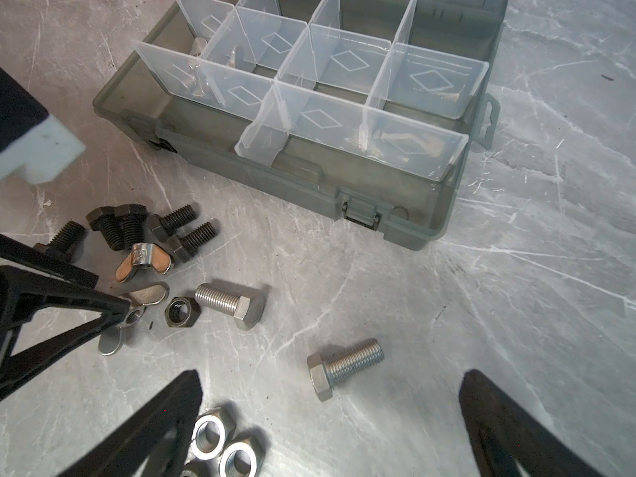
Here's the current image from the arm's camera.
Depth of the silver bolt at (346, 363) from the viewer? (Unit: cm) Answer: The depth is 17.8 cm.
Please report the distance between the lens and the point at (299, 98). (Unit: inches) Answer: Around 8.1 in.
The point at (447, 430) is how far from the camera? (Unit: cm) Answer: Depth: 17.2 cm.
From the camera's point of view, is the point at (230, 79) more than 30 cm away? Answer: no
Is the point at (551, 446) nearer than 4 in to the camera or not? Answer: yes
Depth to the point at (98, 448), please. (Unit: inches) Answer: Close to 2.6 in.
